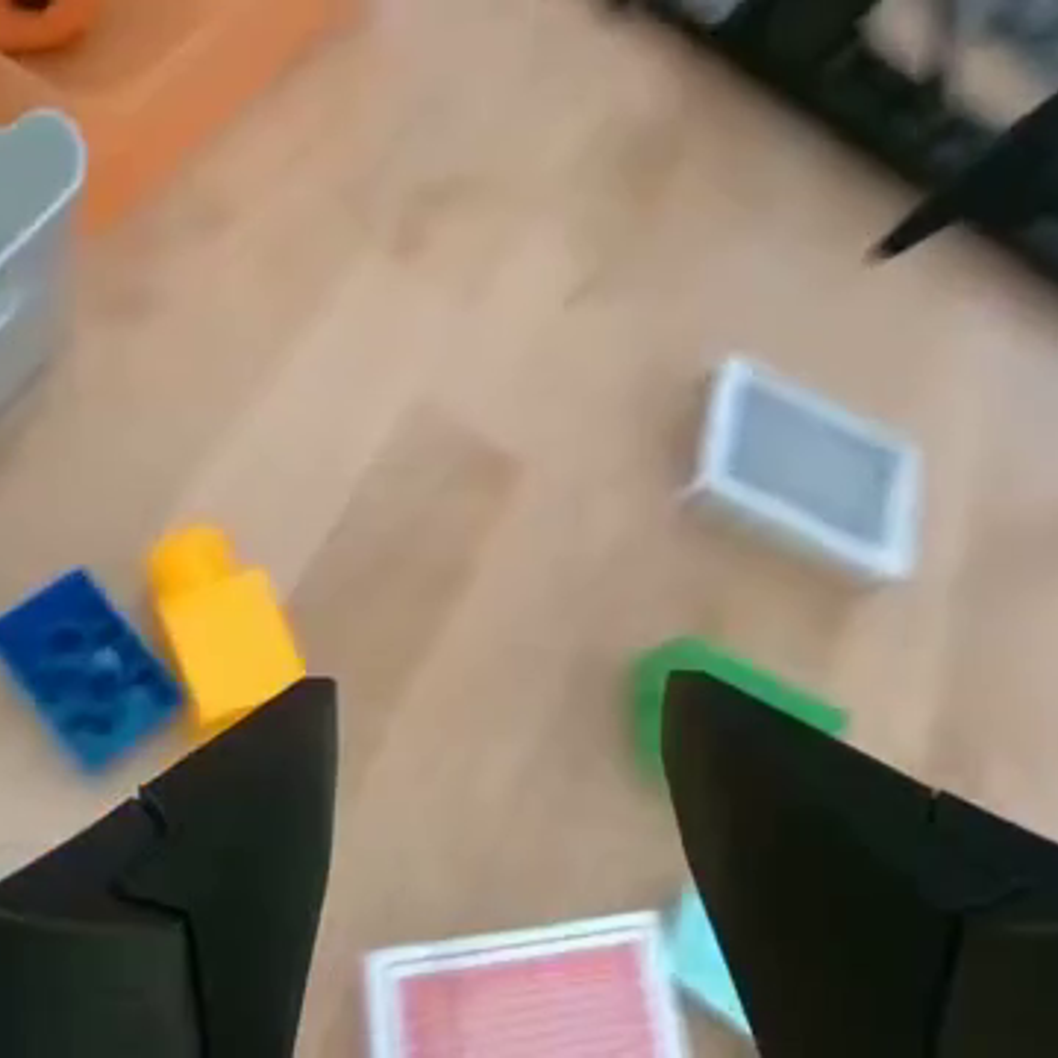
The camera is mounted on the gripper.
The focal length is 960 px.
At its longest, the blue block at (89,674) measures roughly 2 in.
